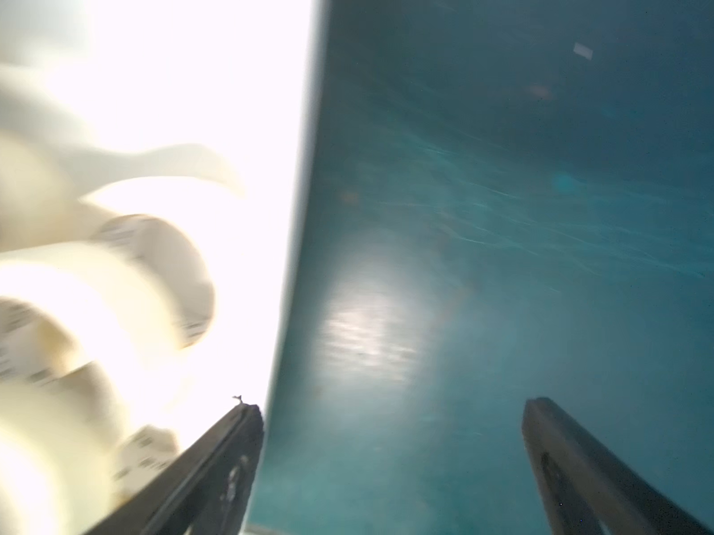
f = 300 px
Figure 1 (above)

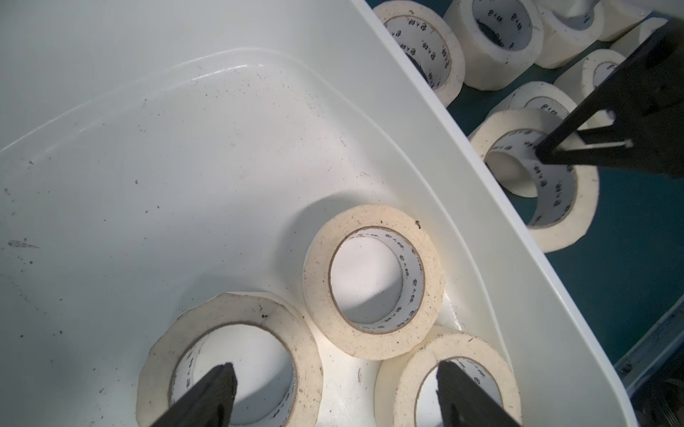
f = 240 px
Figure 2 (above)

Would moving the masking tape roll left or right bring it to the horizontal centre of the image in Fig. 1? right
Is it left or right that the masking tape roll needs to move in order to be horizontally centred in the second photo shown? left
